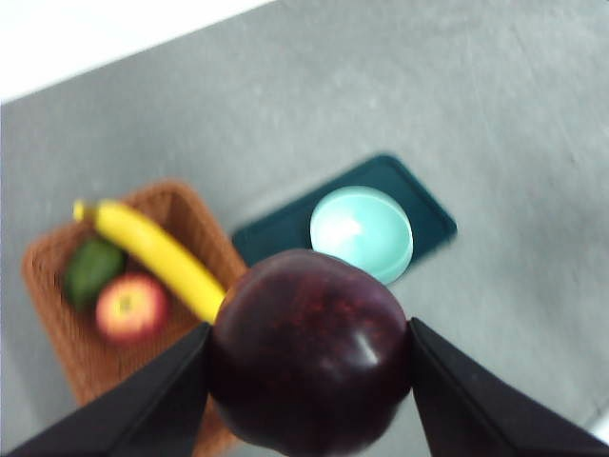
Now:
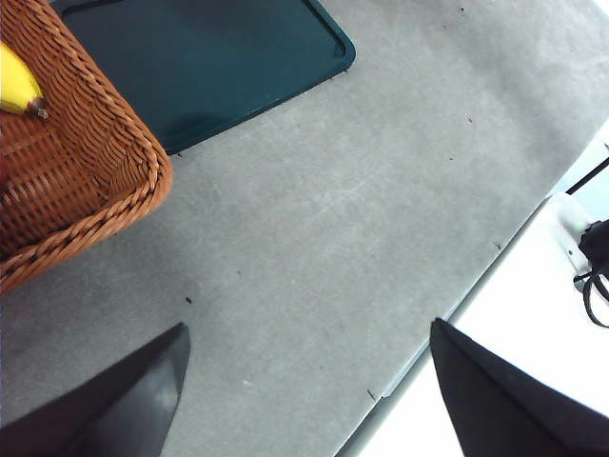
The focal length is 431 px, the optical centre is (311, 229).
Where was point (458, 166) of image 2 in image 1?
[557, 328]
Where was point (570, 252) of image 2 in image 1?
out of view
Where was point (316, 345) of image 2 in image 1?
out of view
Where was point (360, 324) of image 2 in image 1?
out of view
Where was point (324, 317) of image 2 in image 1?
out of view
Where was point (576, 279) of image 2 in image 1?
out of view
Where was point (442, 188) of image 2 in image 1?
[538, 352]
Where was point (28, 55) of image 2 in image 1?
[224, 284]
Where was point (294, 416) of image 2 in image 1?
out of view
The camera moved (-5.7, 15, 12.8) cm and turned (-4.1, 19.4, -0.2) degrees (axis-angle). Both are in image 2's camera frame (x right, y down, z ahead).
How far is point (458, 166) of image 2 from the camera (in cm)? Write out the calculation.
Same point in image 1: (557, 328)
Lens distortion: small
Corrected for the turn = (557, 328) rotated by (4.1, -19.4, 0.2) degrees = (387, 287)
Parallax in y = 287 - 166 = 121 px
Pixels from centre = 287 - 229 = 58 px
Depth = (focal length · move down - pixels from centre · move ahead) / parallax = (431 · 15 - 58 · 12.8) / 121 = (6465 - 742.4) / 121 = 5722.6 / 121 = 47.3 cm
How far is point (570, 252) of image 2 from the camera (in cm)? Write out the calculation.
Same point in image 1: out of view, so can't triangulate
Depth ≈ 49.2 cm
